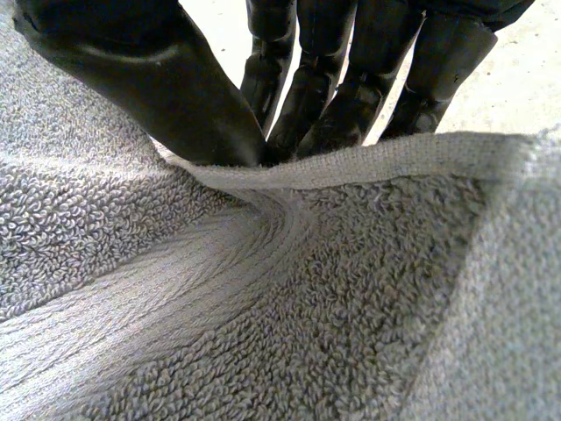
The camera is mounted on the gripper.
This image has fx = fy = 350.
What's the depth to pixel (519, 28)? 38.5 cm
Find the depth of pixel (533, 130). 38.5 cm
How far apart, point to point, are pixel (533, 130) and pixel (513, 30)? 11.6 cm
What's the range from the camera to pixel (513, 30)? 38.8 cm
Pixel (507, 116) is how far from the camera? 39.7 cm
